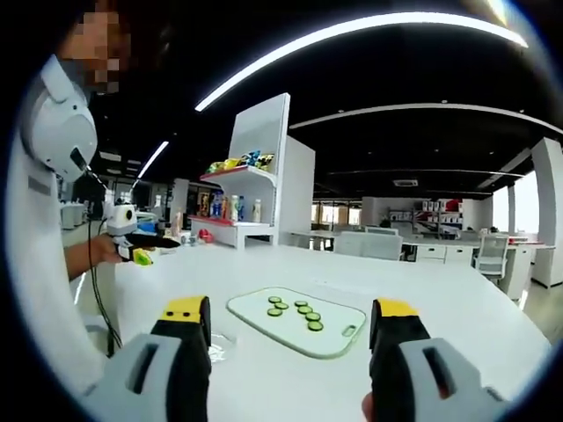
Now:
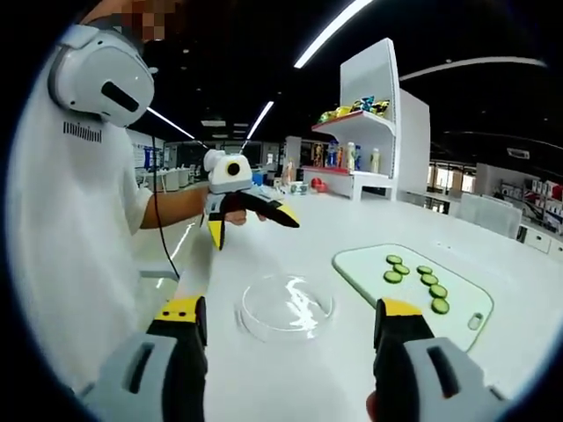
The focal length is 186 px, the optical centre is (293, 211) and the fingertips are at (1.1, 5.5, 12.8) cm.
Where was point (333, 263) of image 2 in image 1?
[227, 307]
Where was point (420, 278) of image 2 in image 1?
[297, 310]
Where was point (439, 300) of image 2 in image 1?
[314, 322]
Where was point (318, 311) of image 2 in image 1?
[225, 342]
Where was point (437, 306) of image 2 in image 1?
[312, 326]
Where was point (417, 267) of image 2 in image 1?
[294, 302]
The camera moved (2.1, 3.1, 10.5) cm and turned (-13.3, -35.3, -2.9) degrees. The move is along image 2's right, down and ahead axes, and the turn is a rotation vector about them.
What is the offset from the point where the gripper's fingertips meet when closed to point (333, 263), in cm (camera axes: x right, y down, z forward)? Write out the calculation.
In image 1: (227, 307)
Lens distortion: too large to triangulate
Estimated depth ~ 31.0 cm
Right of the camera ~ 7.1 cm
Down from the camera ~ 9.1 cm
From the fingertips = (right, down, depth) - fingertips = (7.1, 9.1, 31.0) - (1.1, 5.5, 12.8) = (6.0, 3.6, 18.2) cm
Is that point where the fingertips would close? no
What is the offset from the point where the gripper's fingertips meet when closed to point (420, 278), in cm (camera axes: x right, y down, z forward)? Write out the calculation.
In image 1: (297, 310)
Lens distortion: too large to triangulate
Estimated depth ~ 23.9 cm
Right of the camera ~ 21.1 cm
Down from the camera ~ 11.1 cm
From the fingertips = (right, down, depth) - fingertips = (21.1, 11.1, 23.9) - (1.1, 5.5, 12.8) = (20.0, 5.6, 11.1) cm
Is that point where the fingertips would close? no
